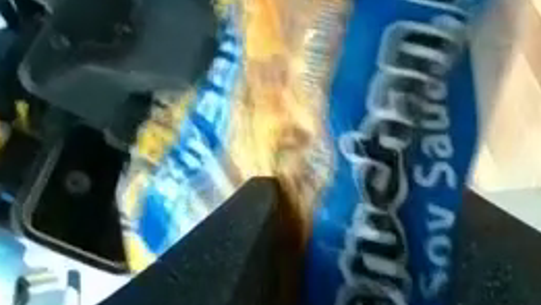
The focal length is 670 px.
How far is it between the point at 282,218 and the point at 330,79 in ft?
0.070

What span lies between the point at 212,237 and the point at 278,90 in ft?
0.110

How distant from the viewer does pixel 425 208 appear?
0.292 feet

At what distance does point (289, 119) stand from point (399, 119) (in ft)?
0.063

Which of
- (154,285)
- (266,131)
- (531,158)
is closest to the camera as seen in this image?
(154,285)

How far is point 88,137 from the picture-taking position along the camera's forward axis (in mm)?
251

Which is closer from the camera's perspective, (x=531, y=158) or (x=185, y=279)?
(x=185, y=279)

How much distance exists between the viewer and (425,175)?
0.090 m

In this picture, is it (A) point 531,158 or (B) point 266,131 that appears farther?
(A) point 531,158

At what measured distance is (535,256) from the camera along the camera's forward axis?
0.077 meters

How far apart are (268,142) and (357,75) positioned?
0.068 ft

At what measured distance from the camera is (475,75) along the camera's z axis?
0.093m

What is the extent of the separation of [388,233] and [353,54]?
0.086 feet

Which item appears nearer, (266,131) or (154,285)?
(154,285)

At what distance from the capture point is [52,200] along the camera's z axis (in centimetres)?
25.0

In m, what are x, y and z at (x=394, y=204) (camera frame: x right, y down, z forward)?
(0.016, 0.007, 0.089)

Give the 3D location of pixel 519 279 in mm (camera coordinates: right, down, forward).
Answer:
(27, 13, 72)

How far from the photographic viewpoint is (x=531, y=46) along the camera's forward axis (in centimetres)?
45.5

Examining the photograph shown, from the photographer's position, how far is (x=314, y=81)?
0.330 feet

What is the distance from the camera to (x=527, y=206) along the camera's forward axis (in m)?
0.490

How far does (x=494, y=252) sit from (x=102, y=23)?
157mm

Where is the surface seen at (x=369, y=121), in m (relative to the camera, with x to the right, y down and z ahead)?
(0.014, -0.004, 0.092)

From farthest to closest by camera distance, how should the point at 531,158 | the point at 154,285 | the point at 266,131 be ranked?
the point at 531,158, the point at 266,131, the point at 154,285
